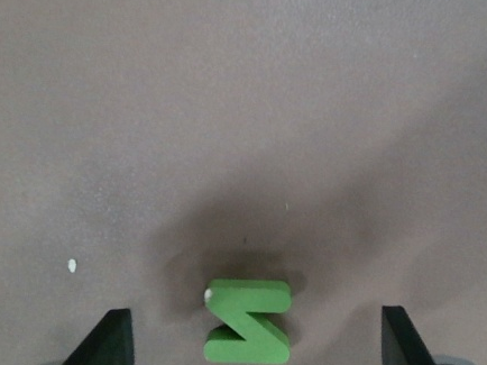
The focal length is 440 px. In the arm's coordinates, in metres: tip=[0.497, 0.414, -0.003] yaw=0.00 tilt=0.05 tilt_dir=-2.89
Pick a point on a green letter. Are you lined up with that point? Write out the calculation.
Green letter: at (251, 340)
Going straight down, the gripper lands at: (256, 316)
Gap right in the picture ≈ -0.002 m
Gap up in the picture ≈ -0.008 m
Picture right, in the arm's axes = (cos(yaw), sin(yaw)) = (cos(0.00), sin(0.00)) = (1.000, 0.000)
Picture up, in the arm's axes = (-sin(yaw), cos(yaw)) = (0.000, 1.000)
Move = gap right × picture right + gap up × picture up = -0.002 × (1.000, 0.000) + (-0.008) × (0.000, 1.000) = (-0.002, -0.008) m
Goal = tip + move = (0.497, 0.414) + (-0.002, -0.008) = (0.495, 0.406) m
Length of the move = √((-0.002)² + (-0.008)²) = 0.008 m
Lined up (within 0.02 m)? 0.008 < 0.02, so yes
